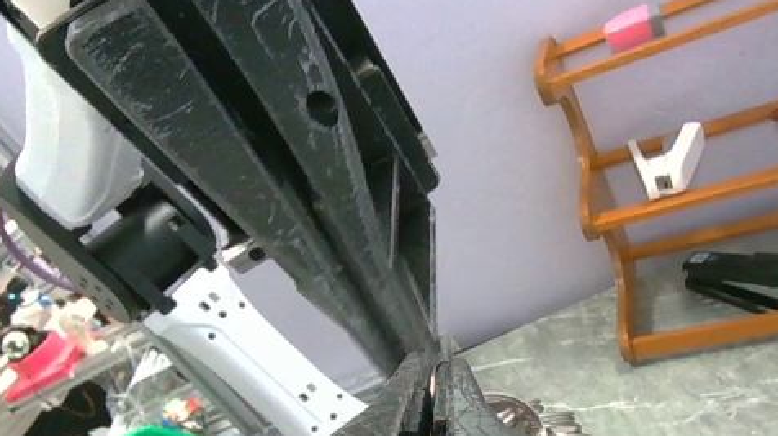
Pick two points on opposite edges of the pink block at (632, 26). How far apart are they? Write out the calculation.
Real span ≈ 5.0 cm
Endpoints: (605, 36), (660, 18)
Span in pixels = √((660 − 605)² + (36 − 18)²) = 58 px
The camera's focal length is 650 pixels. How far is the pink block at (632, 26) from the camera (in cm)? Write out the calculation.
Distance = focal length × real span / span in pixels = 650 × 5.0 / 58 = 56.0 cm
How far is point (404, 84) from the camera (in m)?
0.683
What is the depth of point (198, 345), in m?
0.471
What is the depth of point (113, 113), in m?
0.163
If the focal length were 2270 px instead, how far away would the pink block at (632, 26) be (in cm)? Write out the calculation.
Distance = focal length × real span / span in pixels = 2270 × 5.0 / 58 = 195.7 cm
